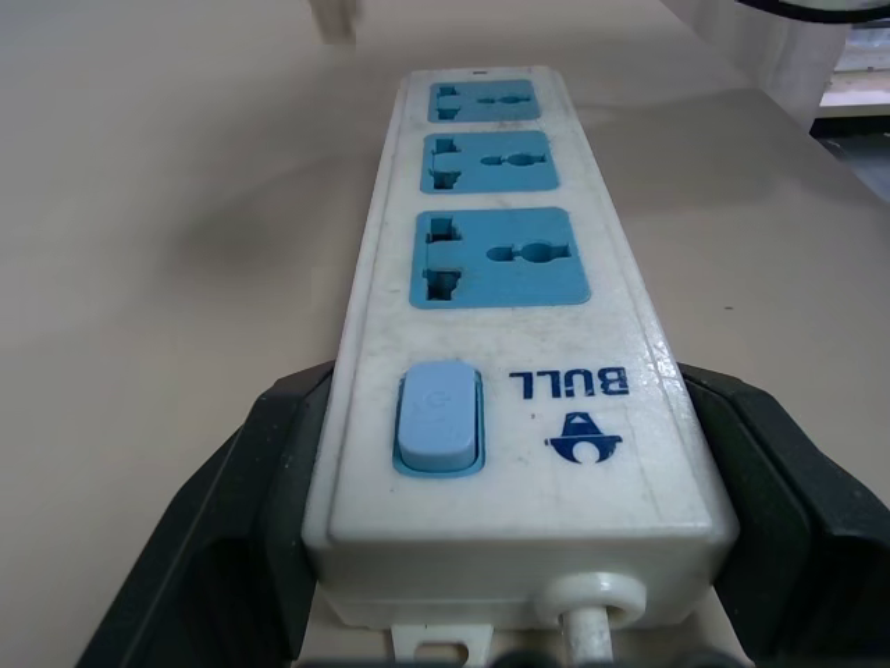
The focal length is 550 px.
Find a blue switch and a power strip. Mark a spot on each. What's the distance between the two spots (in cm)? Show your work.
Blue switch: at (440, 407), depth ≈ 7.7 cm
Power strip: at (515, 476), depth ≈ 7.2 cm
Gap across the image ≈ 1.3 cm
Depth gap = 7.7 − 7.2 = 0.5 cm
Straight-line distance = √(gap across the image² + depth gap²) = √(1.3² + 0.5²) = 1.4 cm
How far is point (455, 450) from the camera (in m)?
0.072
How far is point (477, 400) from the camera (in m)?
0.081
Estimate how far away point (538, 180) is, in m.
0.128
